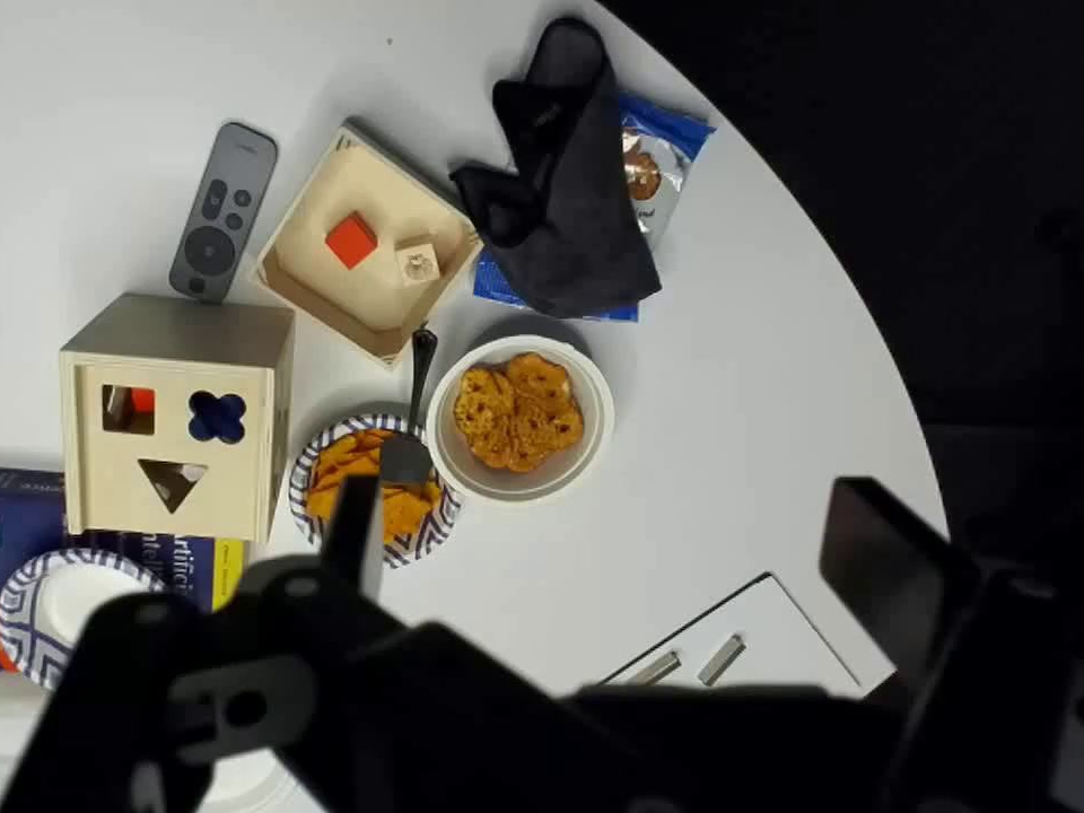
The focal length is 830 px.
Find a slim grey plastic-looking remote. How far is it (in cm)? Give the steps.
Pixel: (224, 212)
Endpoints: (195, 298), (254, 127)
Span in pixels = √((254 − 195)² + (298 − 127)²) = 181 px
Actual span ≈ 14.1 cm
Depth = focal length × actual span / span in pixels = 830 × 14.1 / 181 = 64.7 cm
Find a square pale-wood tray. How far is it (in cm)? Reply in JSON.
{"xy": [370, 192], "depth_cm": 64.9}
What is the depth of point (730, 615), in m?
0.823
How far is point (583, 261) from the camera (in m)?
0.628
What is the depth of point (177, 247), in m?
0.651
